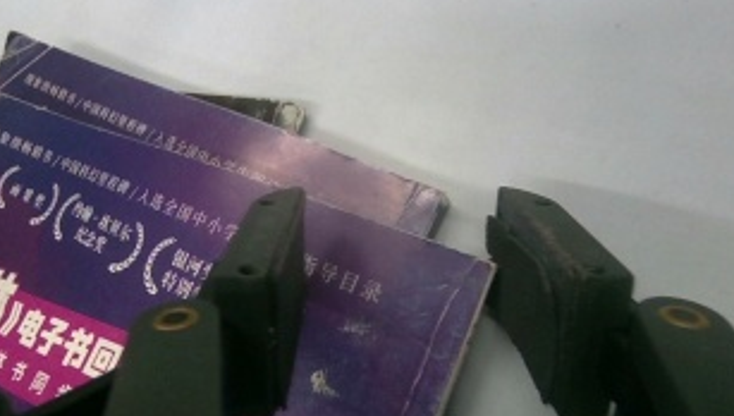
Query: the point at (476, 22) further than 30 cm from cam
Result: nope
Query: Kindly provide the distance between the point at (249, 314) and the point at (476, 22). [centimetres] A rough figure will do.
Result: 10 cm
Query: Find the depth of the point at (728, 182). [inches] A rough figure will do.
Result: 4 in
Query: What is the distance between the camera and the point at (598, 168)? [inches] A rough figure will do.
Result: 4 in
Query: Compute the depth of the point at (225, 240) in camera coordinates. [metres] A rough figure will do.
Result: 0.11 m
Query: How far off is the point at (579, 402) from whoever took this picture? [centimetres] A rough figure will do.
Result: 7 cm
